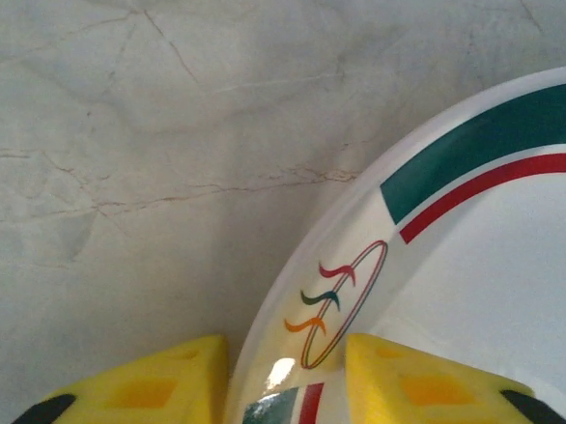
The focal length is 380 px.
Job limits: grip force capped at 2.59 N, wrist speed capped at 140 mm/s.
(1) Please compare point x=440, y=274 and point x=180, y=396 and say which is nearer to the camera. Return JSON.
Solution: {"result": "point x=180, y=396"}
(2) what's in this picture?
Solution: A white plate with a green and red rim pattern sits on a grey-white marbled surface, with two yellow gripper fingers at the bottom edge.
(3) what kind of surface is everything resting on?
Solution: A pale grey, marble-look surface with brownish veins.
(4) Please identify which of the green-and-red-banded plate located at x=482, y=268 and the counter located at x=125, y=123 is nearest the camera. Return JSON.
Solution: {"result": "counter"}
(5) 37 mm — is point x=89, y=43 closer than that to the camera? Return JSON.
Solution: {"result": false}
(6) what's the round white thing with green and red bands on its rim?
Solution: It's a plate.
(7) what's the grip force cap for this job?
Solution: 2.59 N
